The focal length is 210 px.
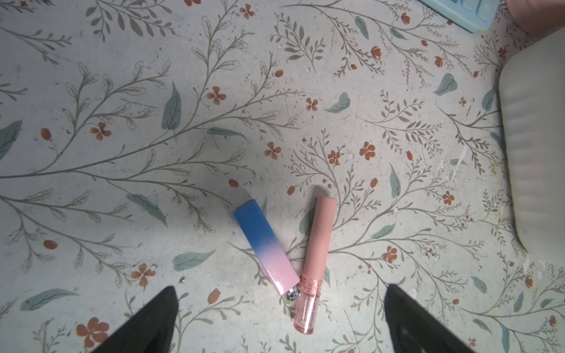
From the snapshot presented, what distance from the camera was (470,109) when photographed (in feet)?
0.767

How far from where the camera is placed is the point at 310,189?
185 millimetres

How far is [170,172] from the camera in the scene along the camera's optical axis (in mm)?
159

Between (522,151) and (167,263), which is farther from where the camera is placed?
(522,151)

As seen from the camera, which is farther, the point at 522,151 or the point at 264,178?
the point at 522,151

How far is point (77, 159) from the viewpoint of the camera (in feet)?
0.476

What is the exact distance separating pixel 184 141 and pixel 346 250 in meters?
0.164

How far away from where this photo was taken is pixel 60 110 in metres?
0.144

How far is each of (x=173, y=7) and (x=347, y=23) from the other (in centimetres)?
15.4

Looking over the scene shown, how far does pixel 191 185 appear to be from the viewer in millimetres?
162

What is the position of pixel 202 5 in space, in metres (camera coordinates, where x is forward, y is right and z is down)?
(0.170, -0.066, -0.131)

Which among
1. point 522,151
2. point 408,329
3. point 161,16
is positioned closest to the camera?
point 408,329

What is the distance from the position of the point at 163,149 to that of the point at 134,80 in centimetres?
5.3

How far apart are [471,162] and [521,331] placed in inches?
7.29

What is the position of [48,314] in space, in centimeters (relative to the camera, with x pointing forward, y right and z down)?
(13.7, -15.8, 8.7)

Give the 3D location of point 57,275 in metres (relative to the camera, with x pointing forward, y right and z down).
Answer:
(0.139, -0.154, 0.063)

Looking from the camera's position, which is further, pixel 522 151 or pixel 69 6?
pixel 522 151

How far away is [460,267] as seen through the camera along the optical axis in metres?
0.220

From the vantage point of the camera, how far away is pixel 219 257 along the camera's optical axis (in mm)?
165

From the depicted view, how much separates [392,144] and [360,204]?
0.066 metres

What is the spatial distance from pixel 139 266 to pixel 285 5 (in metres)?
0.234

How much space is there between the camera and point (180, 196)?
0.525ft

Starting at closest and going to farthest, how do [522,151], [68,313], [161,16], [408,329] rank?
[408,329]
[68,313]
[161,16]
[522,151]
